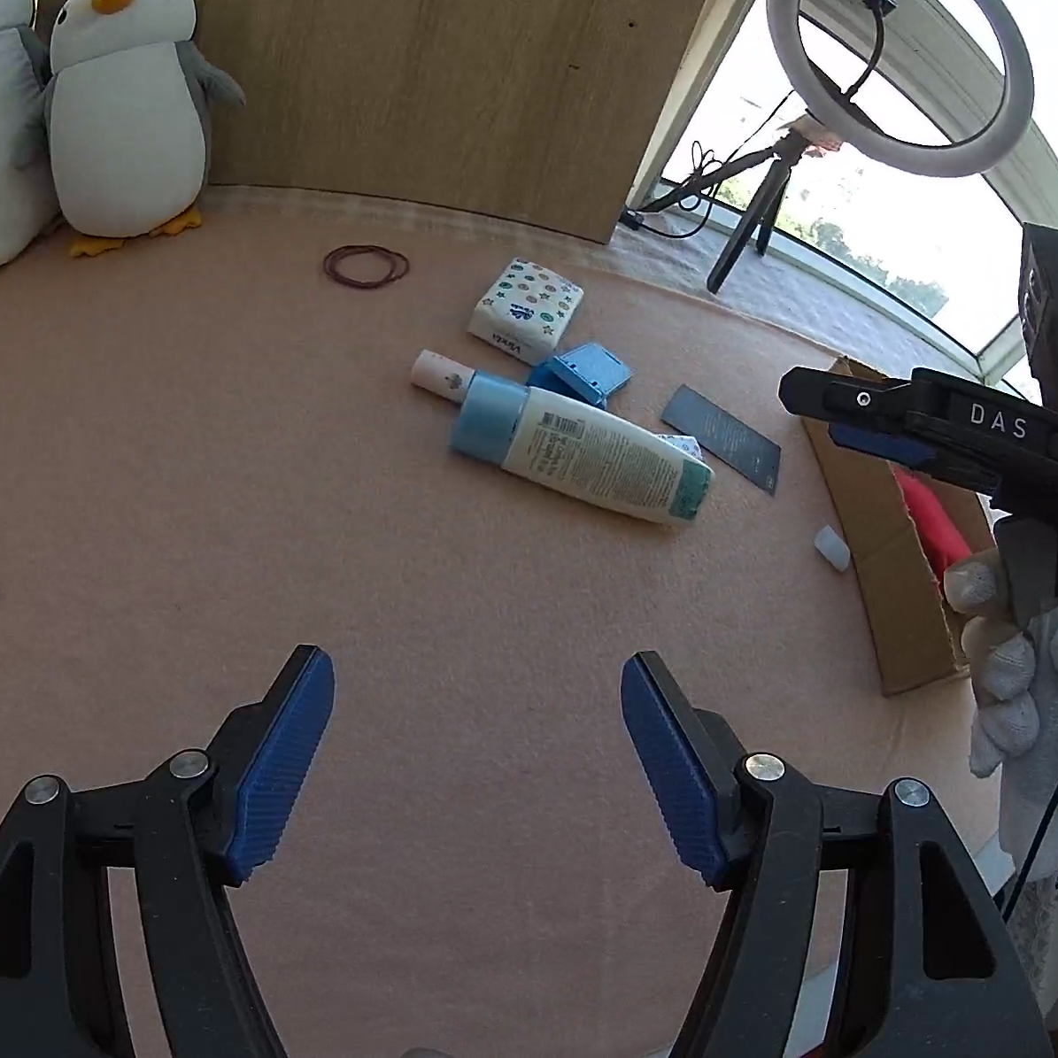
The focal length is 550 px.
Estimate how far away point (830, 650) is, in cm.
28.8
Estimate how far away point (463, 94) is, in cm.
33.6
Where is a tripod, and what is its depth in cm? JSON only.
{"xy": [776, 179], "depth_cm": 40.2}
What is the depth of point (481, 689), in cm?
22.8
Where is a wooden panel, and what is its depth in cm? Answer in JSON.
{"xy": [405, 58], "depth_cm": 30.7}
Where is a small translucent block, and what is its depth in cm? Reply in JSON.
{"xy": [831, 547], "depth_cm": 32.2}
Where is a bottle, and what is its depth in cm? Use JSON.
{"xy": [582, 461], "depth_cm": 27.0}
